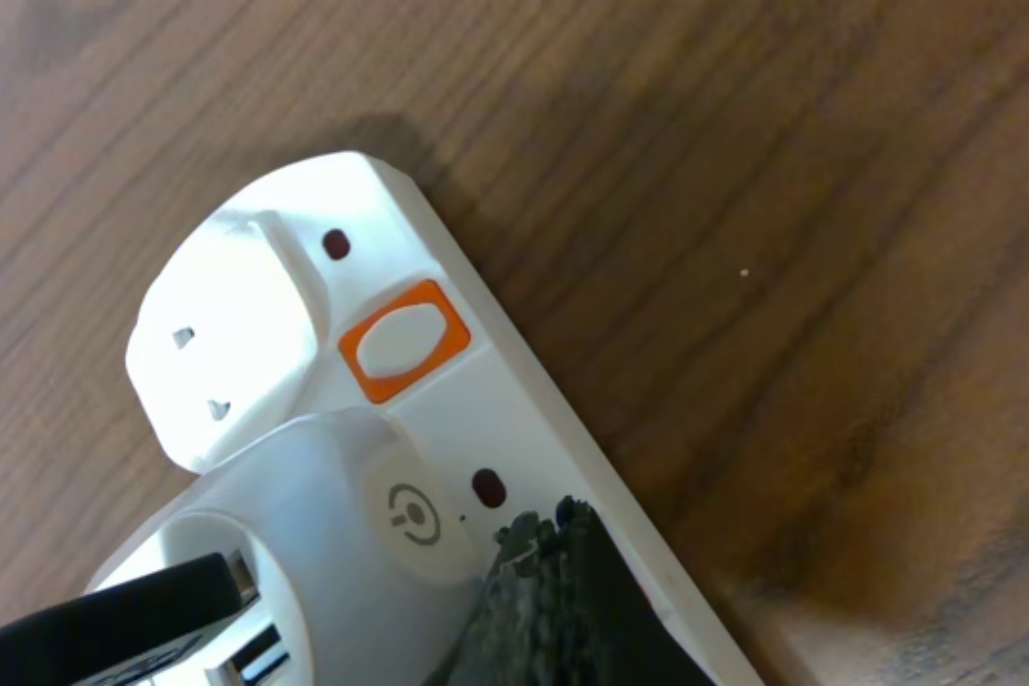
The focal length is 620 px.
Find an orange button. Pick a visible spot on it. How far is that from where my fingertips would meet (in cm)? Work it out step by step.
Where the fingertips would meet: at (534, 567), depth ~ 9.5 cm
Orange button: at (382, 383), depth ~ 11.1 cm
Forward = object depth - fingertip depth = 11.1 - 9.5 = 1.6 cm
Right of the fingertips ~ -2.7 cm
Down from the fingertips ~ -2.7 cm
Distance = sqrt(forward**2 + right**2 + down**2) = sqrt(1.6**2 + (-2.7)**2 + (-2.7)**2) = 4.1 cm
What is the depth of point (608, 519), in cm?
10.0
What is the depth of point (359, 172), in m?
0.120
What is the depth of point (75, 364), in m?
0.184
